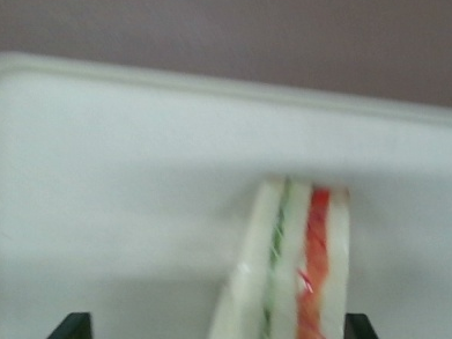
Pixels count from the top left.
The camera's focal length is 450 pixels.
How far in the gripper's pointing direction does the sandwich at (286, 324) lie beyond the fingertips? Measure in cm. 2.4cm
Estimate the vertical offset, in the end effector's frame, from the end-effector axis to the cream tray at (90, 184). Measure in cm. 3.5cm up
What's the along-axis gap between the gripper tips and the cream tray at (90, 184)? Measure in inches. 3.6in
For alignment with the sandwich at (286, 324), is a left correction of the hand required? no
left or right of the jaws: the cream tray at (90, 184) left
